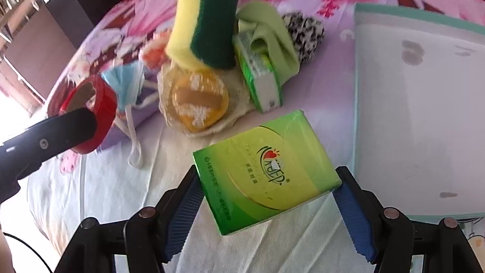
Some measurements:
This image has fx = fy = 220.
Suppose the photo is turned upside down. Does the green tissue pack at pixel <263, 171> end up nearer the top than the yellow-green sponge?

Yes

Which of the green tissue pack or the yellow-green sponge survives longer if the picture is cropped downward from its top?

The green tissue pack

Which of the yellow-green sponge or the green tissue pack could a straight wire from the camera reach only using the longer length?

The yellow-green sponge

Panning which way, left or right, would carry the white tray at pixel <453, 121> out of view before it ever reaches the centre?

Left

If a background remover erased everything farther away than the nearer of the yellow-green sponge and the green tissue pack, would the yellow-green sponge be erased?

Yes

